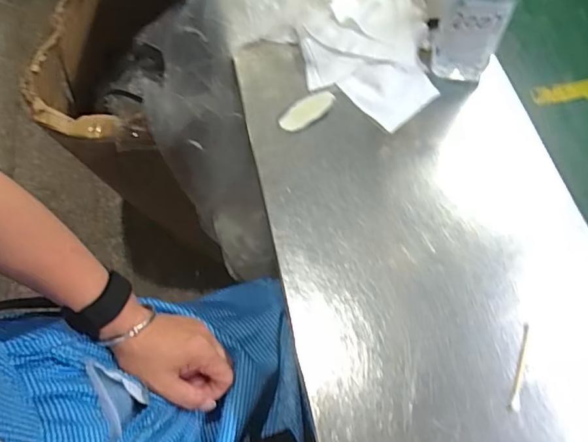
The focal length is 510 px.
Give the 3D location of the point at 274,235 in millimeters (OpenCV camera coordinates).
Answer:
(-18, 13, 450)

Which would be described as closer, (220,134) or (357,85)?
(357,85)

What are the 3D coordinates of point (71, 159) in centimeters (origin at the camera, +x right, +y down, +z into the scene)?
(-57.6, -16.0, 132.2)

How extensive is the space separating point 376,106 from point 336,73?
55 millimetres

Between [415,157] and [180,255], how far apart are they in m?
0.832

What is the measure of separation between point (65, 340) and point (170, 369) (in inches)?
3.47

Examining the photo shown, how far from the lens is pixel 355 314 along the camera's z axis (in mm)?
410

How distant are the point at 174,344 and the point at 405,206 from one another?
232mm

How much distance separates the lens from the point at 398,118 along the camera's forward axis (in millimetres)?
499

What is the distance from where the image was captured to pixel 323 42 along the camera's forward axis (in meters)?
0.520

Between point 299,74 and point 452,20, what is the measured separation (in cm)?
15.6

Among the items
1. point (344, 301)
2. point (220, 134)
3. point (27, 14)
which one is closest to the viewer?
point (344, 301)

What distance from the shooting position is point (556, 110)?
53.2cm

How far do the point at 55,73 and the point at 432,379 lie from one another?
2.401 ft

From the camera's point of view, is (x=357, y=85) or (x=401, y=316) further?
(x=357, y=85)

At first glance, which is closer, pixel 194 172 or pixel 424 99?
pixel 424 99

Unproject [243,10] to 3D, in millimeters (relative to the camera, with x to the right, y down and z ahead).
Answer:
(-53, -220, 534)

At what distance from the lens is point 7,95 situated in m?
1.400

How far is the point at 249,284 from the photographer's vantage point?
1.883ft

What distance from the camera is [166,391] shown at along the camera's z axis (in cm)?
42.7

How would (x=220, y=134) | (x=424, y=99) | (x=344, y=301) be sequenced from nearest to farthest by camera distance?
1. (x=344, y=301)
2. (x=424, y=99)
3. (x=220, y=134)

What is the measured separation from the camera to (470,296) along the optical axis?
16.19 inches

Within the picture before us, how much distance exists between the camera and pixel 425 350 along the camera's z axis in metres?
0.395
